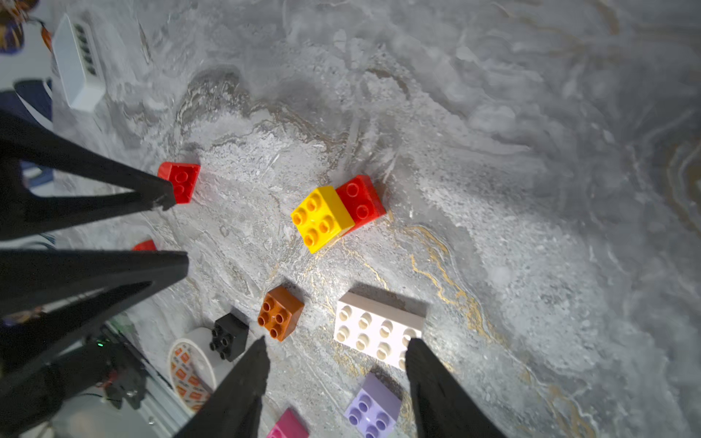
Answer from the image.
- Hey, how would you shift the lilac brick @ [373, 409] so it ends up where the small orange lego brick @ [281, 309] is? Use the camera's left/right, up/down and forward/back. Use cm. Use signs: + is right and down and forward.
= (-7.8, -6.0, 3.2)
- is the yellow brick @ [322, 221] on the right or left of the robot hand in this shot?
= left
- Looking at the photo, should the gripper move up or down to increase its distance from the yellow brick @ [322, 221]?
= down
